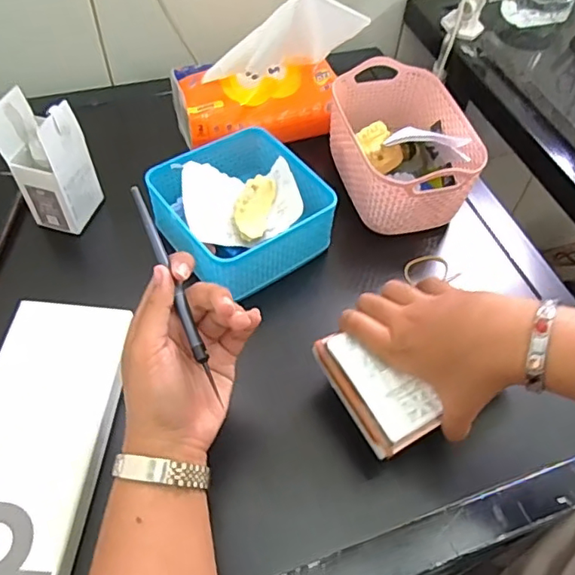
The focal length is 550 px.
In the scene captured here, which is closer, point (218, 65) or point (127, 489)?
point (127, 489)

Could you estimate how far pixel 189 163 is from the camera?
1.608ft

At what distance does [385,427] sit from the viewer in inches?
14.64

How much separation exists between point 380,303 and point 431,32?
0.461 m

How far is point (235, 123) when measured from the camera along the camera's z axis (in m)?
0.568

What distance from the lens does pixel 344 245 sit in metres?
0.561

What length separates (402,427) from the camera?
1.222 ft

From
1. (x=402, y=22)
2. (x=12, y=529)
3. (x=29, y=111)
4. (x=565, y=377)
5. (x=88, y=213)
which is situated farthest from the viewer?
(x=402, y=22)

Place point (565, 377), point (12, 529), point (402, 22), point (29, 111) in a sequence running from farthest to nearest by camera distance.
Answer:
1. point (402, 22)
2. point (29, 111)
3. point (12, 529)
4. point (565, 377)

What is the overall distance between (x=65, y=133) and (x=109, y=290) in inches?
6.58

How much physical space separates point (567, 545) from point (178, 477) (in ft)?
1.469

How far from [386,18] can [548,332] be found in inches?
22.41

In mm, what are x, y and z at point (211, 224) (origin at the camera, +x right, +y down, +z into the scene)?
(-66, -55, 485)

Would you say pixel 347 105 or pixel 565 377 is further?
pixel 347 105

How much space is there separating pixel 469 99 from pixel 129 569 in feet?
1.985

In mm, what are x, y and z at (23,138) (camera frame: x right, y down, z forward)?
(-225, -127, 479)

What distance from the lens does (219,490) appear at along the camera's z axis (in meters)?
0.444

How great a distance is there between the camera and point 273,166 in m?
0.516

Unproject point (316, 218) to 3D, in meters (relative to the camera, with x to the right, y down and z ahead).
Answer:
(0.026, -0.061, 0.488)

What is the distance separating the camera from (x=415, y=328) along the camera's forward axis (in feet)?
1.221

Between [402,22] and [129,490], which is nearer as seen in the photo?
[129,490]

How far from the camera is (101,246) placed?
1.810 feet

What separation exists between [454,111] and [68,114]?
357 millimetres
